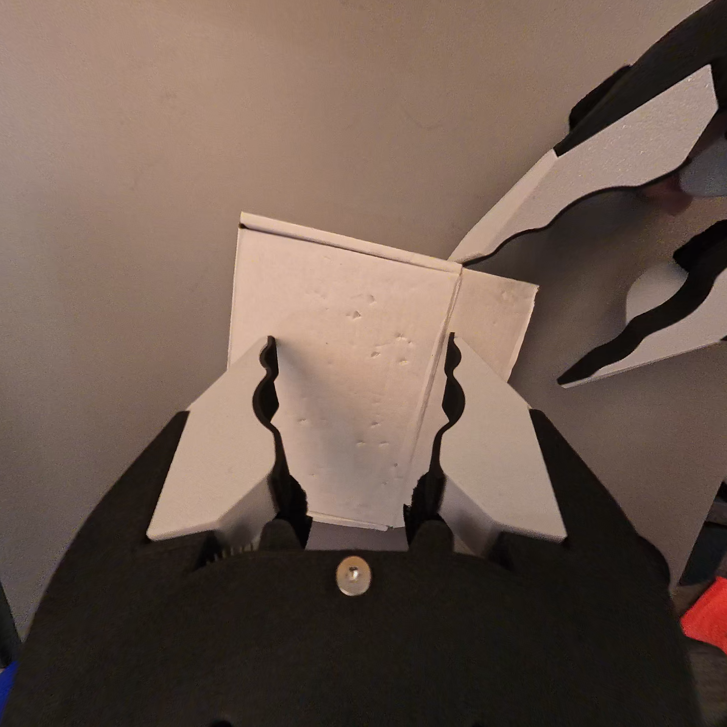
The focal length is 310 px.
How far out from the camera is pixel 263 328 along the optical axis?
150 mm

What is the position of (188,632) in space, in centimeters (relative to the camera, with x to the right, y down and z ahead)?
(-2.5, 3.9, 4.4)

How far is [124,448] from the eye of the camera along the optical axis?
0.23 metres

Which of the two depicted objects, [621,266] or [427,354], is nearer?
[427,354]

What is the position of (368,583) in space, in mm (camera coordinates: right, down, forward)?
(1, 36, 50)

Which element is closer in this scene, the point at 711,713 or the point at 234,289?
the point at 234,289

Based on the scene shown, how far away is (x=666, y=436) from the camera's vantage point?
0.743 feet

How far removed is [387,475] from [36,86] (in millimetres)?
287

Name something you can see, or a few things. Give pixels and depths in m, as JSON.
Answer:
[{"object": "grey worktop", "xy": [157, 157], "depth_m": 0.177}, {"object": "shut white cardboard mailer box", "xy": [354, 354], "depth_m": 0.152}]

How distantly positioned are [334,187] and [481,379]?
14.8 cm

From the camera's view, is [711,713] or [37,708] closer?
[37,708]

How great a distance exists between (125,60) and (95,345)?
6.52 inches

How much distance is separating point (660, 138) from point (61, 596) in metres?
0.20

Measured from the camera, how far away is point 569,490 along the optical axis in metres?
0.07

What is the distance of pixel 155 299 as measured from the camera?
0.20 meters

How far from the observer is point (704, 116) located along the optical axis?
0.321ft

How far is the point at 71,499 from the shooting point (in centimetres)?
23.8

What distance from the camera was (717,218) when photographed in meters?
0.19
